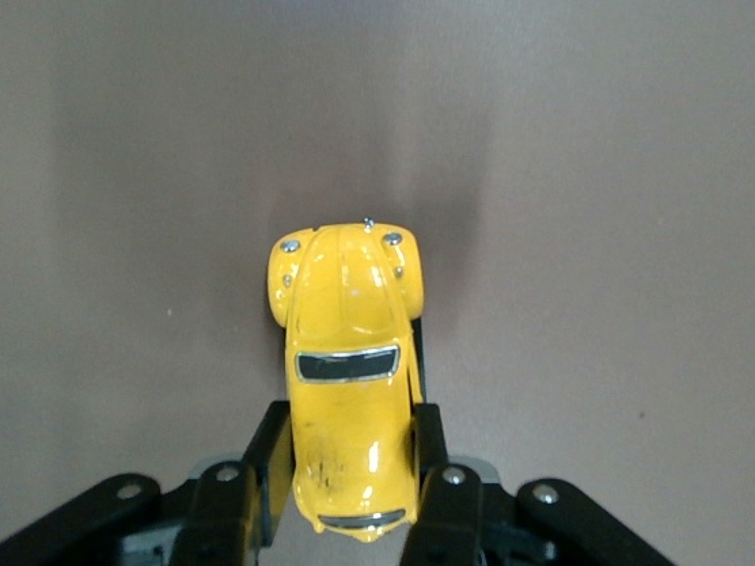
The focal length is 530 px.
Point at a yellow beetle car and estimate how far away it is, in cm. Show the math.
Location: (344, 281)
Opposite edges: (337, 224), (377, 537)
Size in pixels = sqrt((377 - 337)**2 + (537 - 224)**2) = 316 px
Real size ~ 9.3 cm
Depth = focal length * real size / size in pixels = 530 * 9.3 / 316 = 15.6 cm
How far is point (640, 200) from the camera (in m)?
0.178
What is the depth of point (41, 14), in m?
0.163
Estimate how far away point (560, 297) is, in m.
0.182
